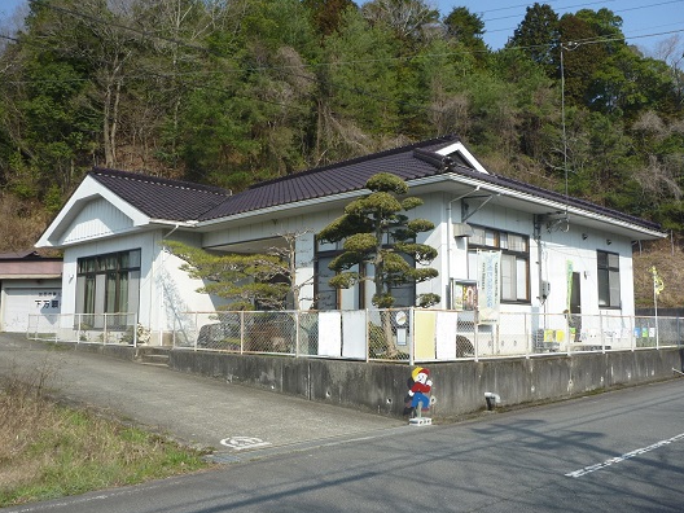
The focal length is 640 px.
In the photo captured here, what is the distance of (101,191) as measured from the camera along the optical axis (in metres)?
18.0

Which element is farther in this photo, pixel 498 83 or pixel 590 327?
pixel 498 83

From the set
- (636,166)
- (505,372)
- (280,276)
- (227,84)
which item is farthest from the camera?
(636,166)

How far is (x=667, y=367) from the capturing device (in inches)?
669

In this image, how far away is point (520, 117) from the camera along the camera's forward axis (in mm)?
37040

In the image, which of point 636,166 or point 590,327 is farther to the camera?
point 636,166

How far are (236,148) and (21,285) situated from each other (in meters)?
10.6

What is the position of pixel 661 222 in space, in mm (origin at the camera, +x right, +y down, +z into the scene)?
(17288, -1857, 34872)

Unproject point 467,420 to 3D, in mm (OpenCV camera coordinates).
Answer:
(1919, 2516, 9844)

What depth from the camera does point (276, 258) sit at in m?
14.8

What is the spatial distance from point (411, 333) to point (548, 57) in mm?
39351

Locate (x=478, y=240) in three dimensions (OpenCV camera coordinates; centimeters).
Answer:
(285, -34, 1340)

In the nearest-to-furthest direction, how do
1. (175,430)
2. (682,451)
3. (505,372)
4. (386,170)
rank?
(682,451) < (175,430) < (505,372) < (386,170)

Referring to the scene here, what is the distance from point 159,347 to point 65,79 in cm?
2200

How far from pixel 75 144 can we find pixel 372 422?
2895 centimetres

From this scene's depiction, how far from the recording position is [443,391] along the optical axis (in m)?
9.81

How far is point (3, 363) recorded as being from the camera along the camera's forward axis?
1351 cm

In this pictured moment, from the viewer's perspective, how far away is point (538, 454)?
23.4ft

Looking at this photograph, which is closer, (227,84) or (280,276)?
(280,276)

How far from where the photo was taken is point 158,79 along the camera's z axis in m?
33.3

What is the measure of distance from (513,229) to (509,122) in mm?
22870

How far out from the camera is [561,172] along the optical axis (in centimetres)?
3792

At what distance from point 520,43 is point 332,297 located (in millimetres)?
37609
